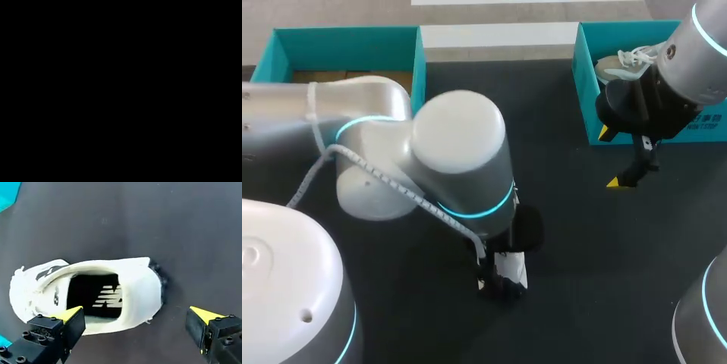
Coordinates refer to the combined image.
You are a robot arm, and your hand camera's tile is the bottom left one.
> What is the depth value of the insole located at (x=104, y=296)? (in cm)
approx. 18.8 centimetres
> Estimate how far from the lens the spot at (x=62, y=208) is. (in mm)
approx. 256 millimetres
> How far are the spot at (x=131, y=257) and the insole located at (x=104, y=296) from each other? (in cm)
approx. 7.4 centimetres
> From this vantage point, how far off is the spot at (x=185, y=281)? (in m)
approx. 0.202 metres
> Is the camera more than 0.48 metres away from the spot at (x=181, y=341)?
no
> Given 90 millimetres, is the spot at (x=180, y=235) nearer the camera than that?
no
